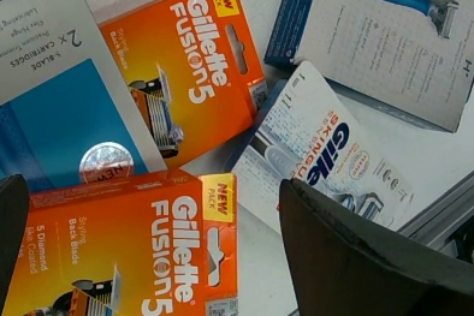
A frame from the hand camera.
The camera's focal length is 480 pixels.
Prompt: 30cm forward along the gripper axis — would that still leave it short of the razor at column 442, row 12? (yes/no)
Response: no

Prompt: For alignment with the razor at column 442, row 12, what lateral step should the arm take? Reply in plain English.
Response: The side offset from the fingertips to the razor at column 442, row 12 works out to 214mm right.

